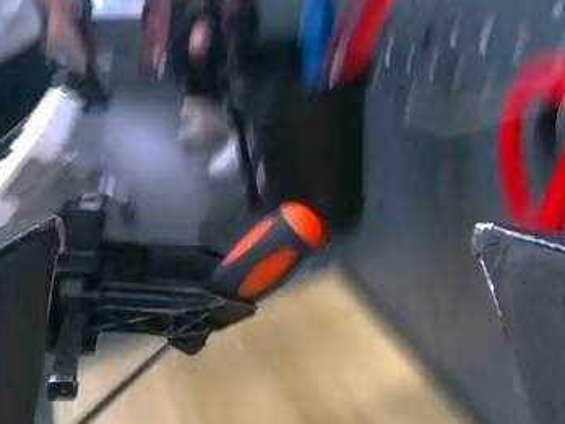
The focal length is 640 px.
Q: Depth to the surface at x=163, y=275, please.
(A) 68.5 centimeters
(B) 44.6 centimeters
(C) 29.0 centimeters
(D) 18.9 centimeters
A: C
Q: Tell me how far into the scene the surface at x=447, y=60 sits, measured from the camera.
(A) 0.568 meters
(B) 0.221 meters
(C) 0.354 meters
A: C
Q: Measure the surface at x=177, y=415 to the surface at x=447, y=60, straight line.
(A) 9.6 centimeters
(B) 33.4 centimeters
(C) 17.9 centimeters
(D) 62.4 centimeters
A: B
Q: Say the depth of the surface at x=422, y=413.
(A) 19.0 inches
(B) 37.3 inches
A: A
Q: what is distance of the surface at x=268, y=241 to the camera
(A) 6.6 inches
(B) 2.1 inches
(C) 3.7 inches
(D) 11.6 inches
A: D
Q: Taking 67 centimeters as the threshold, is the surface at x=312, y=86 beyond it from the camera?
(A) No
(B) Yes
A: A
